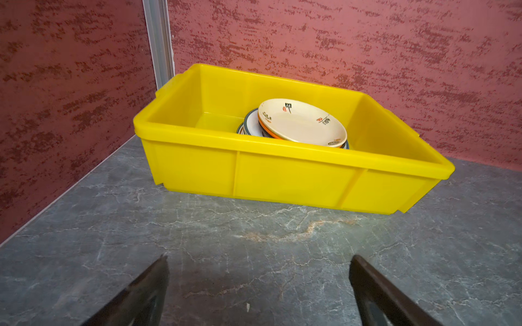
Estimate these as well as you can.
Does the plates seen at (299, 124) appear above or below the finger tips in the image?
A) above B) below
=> A)
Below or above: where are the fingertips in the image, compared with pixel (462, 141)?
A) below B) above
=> A)
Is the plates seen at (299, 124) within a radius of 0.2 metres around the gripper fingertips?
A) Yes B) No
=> B)
